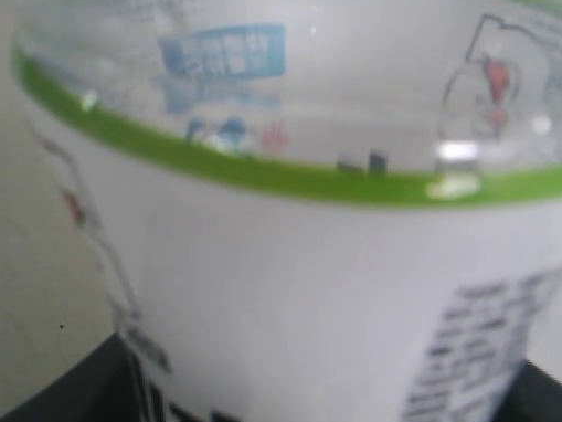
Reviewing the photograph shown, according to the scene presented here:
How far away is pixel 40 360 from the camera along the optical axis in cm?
17.8

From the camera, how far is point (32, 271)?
20.2 centimetres

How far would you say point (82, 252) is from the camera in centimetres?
21.3

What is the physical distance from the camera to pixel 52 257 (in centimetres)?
20.8

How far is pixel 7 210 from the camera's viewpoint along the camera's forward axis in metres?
0.219

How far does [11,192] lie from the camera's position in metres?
0.227
